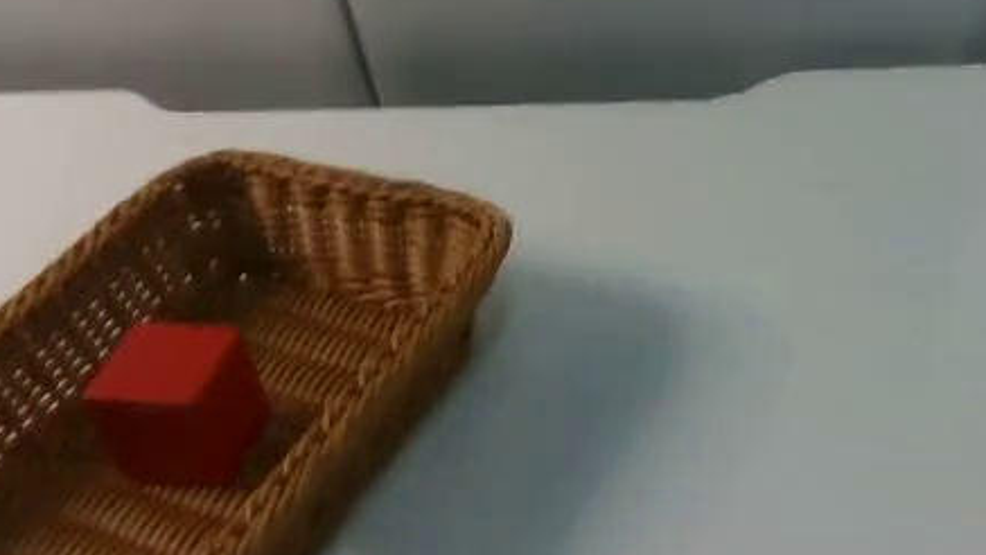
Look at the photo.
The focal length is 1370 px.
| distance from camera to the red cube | 0.577 metres |
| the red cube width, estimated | 0.074 metres |
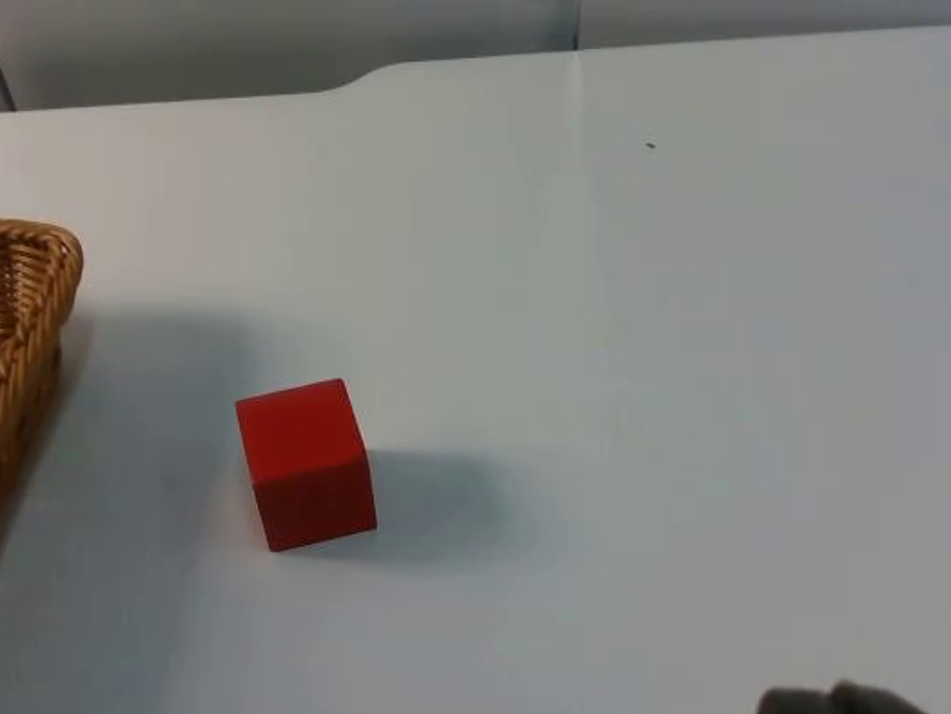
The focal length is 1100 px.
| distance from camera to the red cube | 0.470 metres |
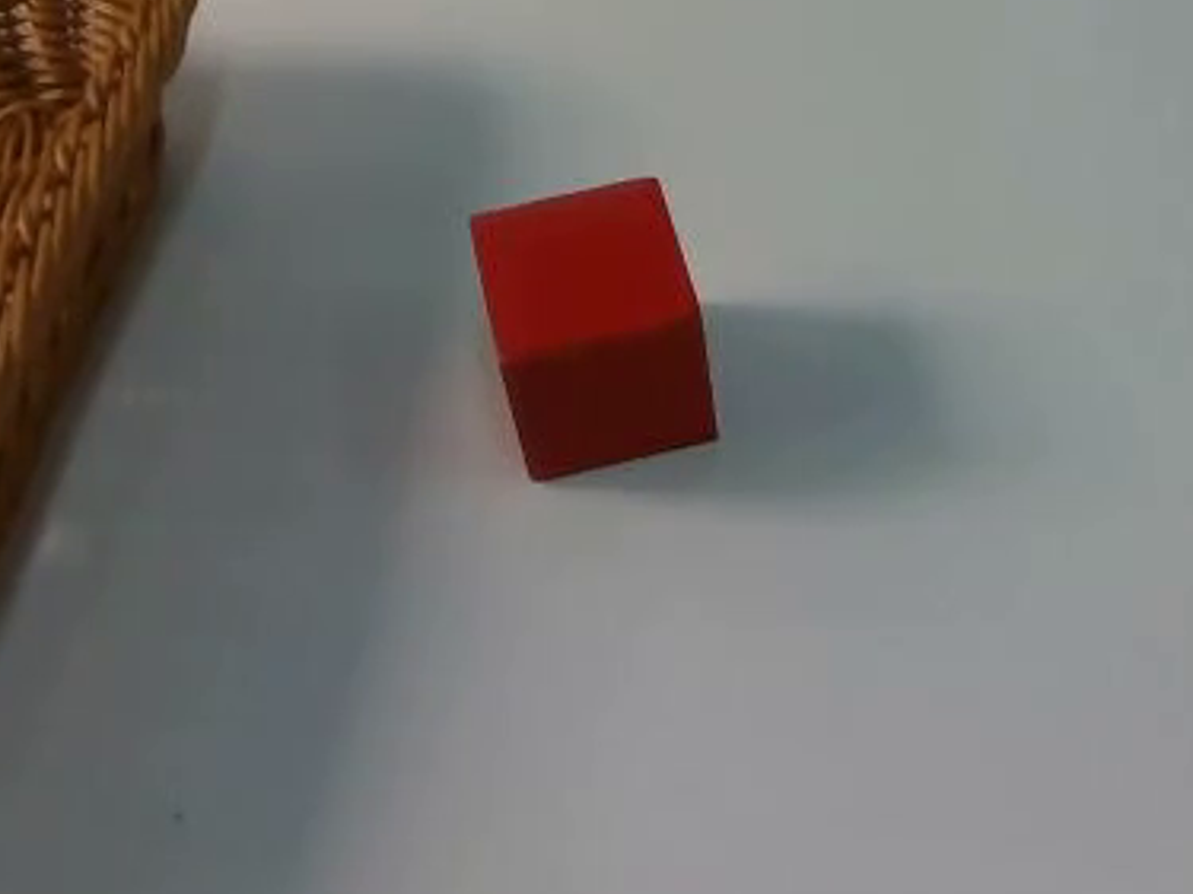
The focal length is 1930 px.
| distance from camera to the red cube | 0.469 metres |
